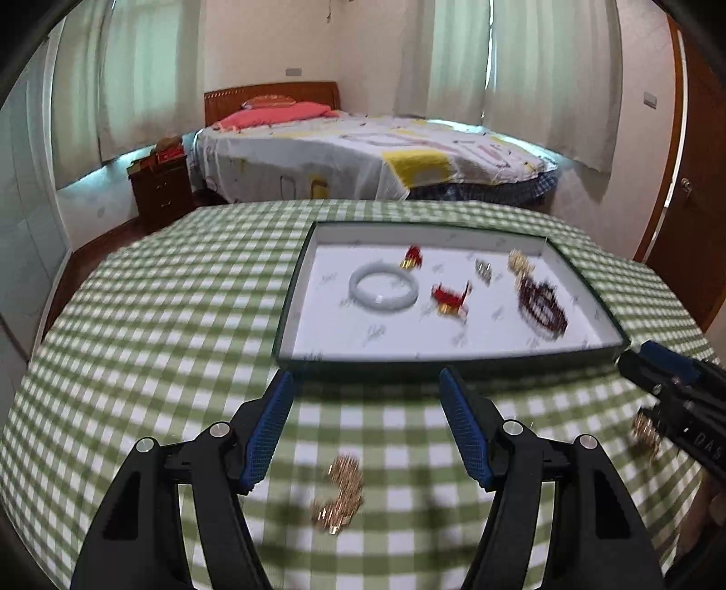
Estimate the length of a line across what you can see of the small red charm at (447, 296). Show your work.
Real span ≈ 3.2 cm
Endpoints: (431, 294), (464, 299)
Apparent span = sqrt((464 - 431)^2 + (299 - 294)^2) = 33 px
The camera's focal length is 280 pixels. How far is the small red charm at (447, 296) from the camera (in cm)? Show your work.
Distance from the camera = focal length * real span / apparent span = 280 * 3.2 / 33 = 27.2 cm
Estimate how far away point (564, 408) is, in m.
0.176
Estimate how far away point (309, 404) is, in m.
0.183
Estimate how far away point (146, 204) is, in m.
1.410
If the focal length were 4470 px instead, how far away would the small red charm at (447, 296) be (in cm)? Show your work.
Distance from the camera = focal length * real span / apparent span = 4470 * 3.2 / 33 = 433.5 cm
